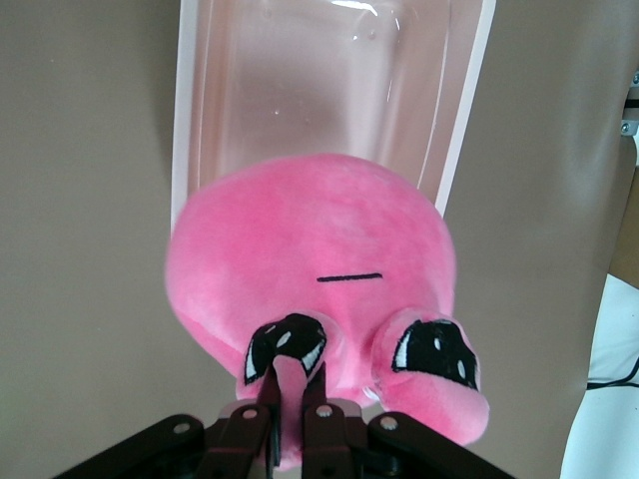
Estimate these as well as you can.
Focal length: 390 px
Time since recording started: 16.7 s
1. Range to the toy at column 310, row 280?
20 centimeters, roughly.
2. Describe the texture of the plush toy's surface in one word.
Fuzzy
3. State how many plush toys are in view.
There is one plush toy.
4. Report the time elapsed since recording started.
16.7 s
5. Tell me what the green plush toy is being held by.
The plush is pink, held by a black gripper.
